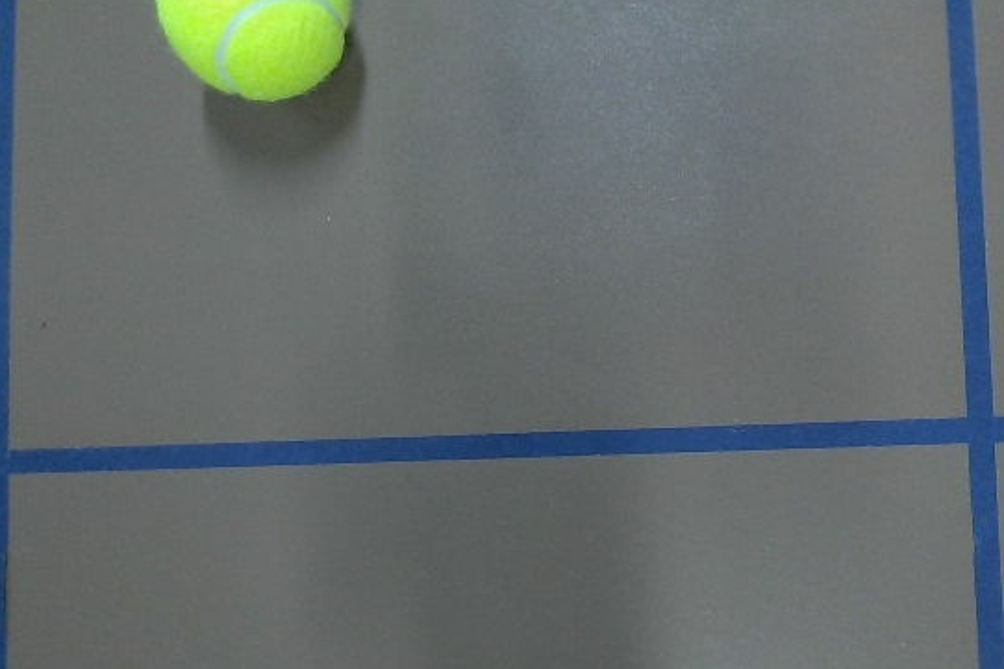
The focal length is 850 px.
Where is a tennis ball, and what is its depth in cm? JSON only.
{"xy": [258, 25], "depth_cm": 30.1}
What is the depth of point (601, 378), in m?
0.34
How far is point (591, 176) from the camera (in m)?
0.35
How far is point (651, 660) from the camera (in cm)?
33.9
